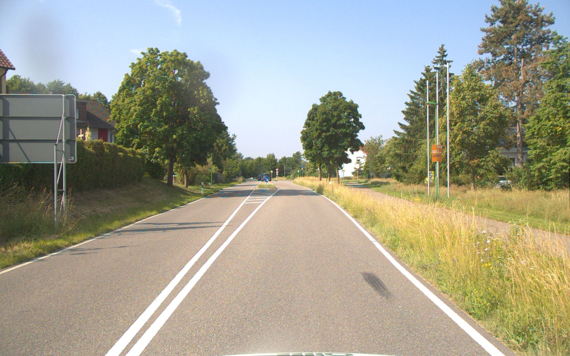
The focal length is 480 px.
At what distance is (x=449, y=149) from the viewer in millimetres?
33737

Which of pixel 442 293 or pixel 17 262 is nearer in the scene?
pixel 442 293

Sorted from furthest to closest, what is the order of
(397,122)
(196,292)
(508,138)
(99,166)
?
(397,122) → (508,138) → (99,166) → (196,292)

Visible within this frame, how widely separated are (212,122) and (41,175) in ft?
67.6

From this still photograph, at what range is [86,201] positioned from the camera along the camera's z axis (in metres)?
19.6

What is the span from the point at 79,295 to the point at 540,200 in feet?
53.5

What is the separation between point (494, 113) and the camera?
32467 mm

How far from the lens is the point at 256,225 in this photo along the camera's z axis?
47.2 ft

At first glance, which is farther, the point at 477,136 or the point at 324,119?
the point at 324,119

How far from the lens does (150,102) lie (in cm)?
3452

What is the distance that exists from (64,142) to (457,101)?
2632 centimetres

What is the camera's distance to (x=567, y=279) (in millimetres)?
4328

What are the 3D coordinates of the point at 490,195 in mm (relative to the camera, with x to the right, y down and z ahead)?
(8650, 826, 20600)

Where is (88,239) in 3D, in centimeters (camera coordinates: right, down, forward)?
(-506, 155, 1208)

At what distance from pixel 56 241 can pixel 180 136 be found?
2373cm

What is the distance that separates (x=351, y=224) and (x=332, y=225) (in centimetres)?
79

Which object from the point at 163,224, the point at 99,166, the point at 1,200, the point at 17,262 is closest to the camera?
the point at 17,262

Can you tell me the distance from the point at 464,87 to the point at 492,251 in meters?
28.7

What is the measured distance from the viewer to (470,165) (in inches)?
1285

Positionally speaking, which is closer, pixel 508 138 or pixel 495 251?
pixel 495 251

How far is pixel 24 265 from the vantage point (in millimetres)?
8605

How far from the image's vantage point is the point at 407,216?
10.1 m

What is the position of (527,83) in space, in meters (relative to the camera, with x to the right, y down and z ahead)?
(19.38, -7.10, 39.07)
